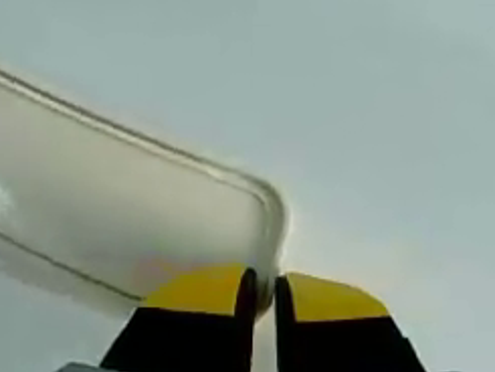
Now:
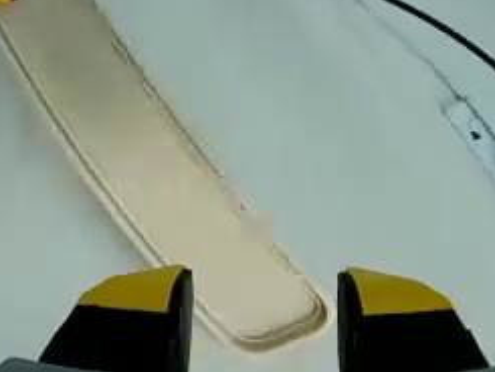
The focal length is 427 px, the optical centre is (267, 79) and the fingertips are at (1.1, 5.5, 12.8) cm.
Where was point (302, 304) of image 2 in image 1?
[250, 210]
